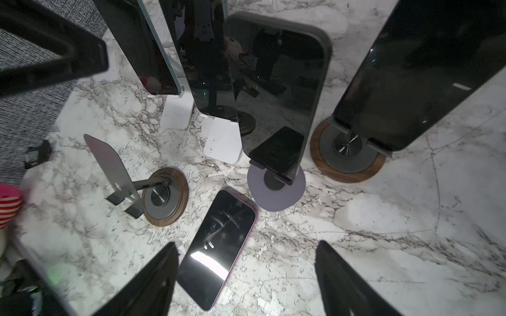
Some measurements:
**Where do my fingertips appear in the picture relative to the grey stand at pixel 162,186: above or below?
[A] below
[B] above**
[A] below

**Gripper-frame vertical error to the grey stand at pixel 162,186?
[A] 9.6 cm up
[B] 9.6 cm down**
[B] 9.6 cm down

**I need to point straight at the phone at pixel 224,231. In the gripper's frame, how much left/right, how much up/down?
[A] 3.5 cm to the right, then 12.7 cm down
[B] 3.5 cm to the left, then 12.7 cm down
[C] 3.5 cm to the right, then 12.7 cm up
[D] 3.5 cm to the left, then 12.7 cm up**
[B] 3.5 cm to the left, then 12.7 cm down

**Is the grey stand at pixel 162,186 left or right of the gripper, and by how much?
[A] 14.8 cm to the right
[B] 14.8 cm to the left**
[B] 14.8 cm to the left

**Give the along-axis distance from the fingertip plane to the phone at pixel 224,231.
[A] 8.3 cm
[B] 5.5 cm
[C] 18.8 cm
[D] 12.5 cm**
[D] 12.5 cm

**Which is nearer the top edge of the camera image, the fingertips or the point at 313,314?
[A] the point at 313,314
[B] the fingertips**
[B] the fingertips

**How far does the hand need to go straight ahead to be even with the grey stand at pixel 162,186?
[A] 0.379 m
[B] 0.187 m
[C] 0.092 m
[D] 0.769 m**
[B] 0.187 m

